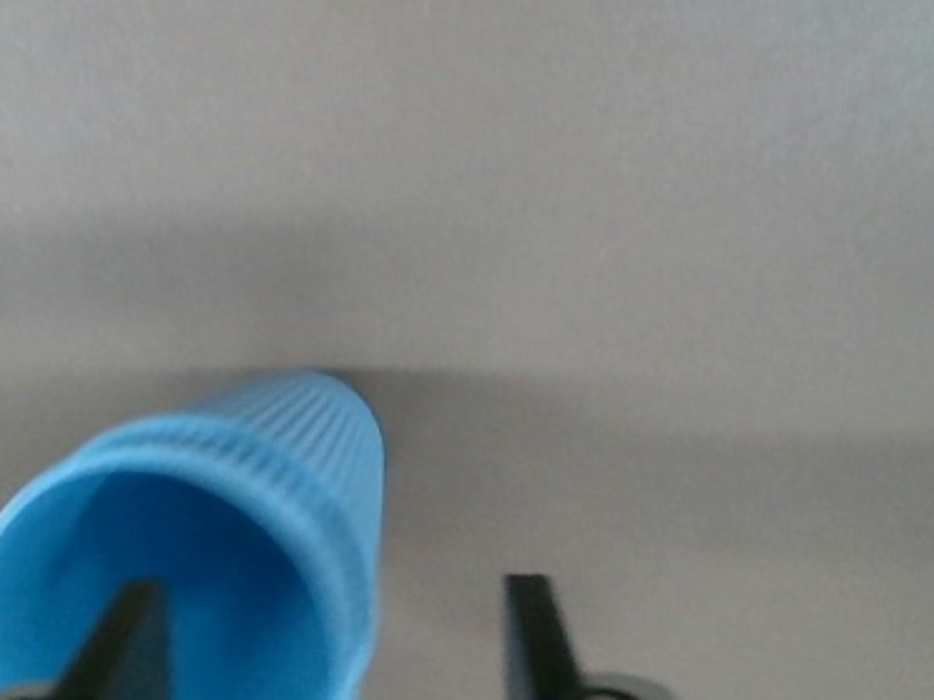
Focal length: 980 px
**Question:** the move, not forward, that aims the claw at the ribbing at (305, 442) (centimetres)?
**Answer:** left 1.1cm and up 0.9cm

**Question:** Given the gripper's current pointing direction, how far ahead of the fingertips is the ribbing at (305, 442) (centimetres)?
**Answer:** 7.3cm

